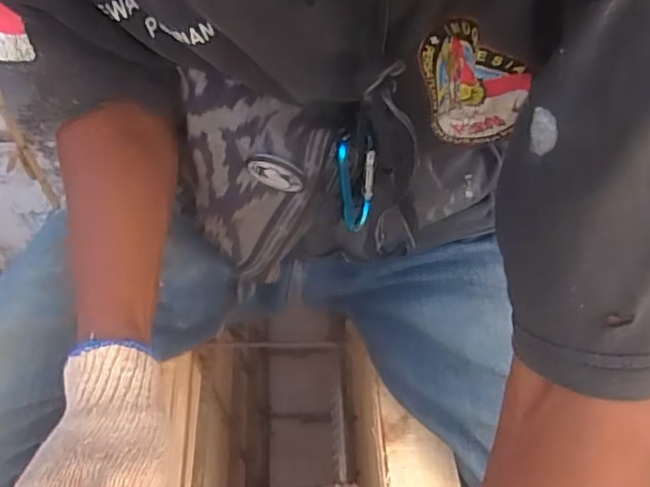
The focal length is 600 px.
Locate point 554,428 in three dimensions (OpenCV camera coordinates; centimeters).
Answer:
(8.8, 7.0, 23.2)

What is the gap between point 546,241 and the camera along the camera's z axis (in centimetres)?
22.5

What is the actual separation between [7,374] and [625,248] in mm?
370

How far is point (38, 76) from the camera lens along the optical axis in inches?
14.32

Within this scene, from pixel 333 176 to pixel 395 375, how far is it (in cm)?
20.7

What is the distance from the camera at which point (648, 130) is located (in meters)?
0.195

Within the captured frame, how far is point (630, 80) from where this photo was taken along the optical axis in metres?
0.195

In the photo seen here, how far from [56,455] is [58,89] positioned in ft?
0.711

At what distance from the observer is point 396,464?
489 millimetres

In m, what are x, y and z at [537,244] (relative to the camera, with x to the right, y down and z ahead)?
(0.080, 0.000, 0.228)

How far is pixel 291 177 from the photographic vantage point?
389 millimetres

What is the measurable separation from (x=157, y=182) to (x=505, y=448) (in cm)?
27.5

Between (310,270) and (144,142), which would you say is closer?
(144,142)

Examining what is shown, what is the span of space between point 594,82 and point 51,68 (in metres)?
0.305

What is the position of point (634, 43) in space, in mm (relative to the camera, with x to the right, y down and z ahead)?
(98, -63, 193)

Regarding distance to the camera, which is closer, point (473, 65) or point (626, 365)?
point (626, 365)

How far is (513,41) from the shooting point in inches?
9.65

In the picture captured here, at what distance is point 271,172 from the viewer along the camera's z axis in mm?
391

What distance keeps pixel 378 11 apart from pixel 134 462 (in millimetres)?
235

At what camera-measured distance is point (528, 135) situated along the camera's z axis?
22.3cm

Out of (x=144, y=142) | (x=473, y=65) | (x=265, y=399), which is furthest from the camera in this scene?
(x=265, y=399)

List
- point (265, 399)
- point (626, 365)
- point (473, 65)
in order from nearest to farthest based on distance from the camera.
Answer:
point (626, 365), point (473, 65), point (265, 399)
